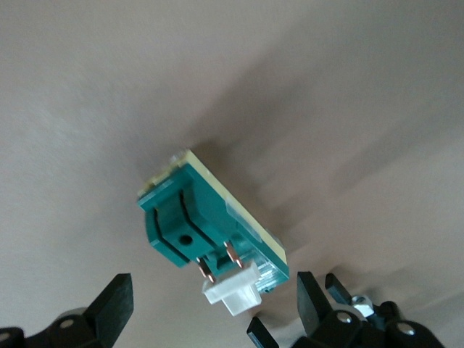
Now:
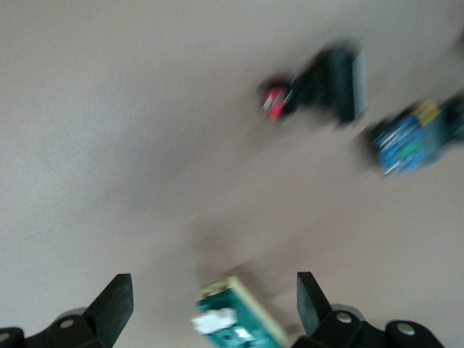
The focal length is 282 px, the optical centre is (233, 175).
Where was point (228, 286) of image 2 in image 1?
[183, 163]
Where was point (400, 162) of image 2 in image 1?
out of view
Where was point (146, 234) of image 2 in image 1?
[28, 79]
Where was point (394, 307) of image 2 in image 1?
[453, 182]
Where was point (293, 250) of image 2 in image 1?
[283, 82]
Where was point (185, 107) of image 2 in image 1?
out of view
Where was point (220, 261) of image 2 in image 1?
[164, 122]
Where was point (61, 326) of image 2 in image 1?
on the gripper
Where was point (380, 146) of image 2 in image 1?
out of view
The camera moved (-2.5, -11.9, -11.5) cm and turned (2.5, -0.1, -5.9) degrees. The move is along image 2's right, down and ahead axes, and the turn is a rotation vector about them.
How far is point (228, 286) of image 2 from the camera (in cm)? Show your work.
In image 1: (183, 163)
Lens distortion: small
Corrected for the turn = (183, 163) rotated by (-2.5, 0.1, 5.9) degrees = (184, 170)
Disparity in y = 170 - 286 = -116 px
Pixels from centre = 170 - 175 = -5 px
Depth = (focal length * move down - pixels from centre * move ahead) / disparity = (282 * (-11.9) - (-5) * (-11.5)) / (-116) = (-3355.8 - 57.5) / (-116) = -3413.3 / (-116) = 29.4 cm
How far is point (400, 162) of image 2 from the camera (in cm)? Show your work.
In image 1: out of view, so can't triangulate
Depth by eye ≈ 19.9 cm
